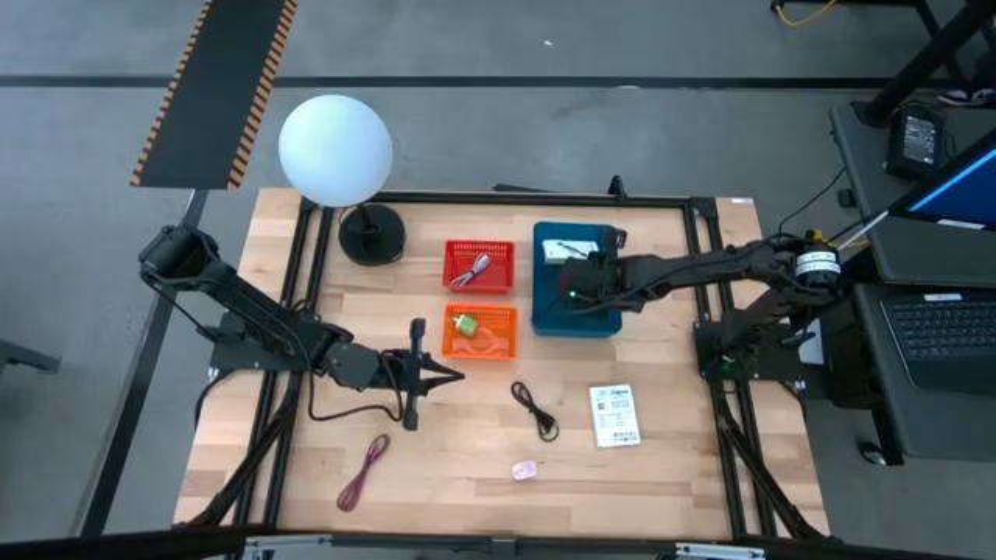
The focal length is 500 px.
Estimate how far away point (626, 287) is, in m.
0.80
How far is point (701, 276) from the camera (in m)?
0.73
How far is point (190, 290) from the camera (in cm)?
71.4
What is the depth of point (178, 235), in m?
0.71
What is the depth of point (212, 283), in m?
0.69
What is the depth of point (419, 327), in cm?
81.7
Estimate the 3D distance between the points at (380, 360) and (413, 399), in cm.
8.8
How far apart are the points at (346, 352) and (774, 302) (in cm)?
66.3
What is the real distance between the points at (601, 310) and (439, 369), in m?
0.35
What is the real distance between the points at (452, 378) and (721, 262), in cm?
46.2
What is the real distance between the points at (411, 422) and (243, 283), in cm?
32.8
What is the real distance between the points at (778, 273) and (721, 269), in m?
0.07
